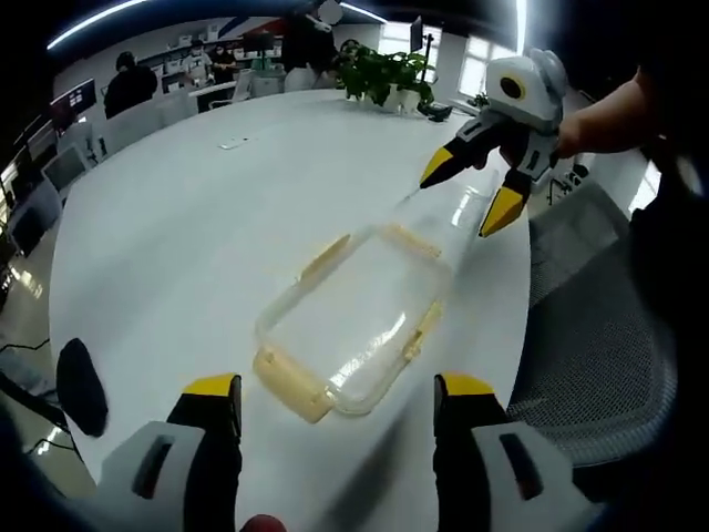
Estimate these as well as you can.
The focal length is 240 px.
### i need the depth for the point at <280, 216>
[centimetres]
Around 25.6 cm

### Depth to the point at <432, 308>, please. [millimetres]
Around 192 mm

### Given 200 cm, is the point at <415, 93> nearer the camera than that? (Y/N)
Y

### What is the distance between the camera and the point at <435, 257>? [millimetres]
Around 240 mm

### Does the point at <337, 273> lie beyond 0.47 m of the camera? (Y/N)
N

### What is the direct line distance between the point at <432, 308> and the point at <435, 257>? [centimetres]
Around 7.0 cm

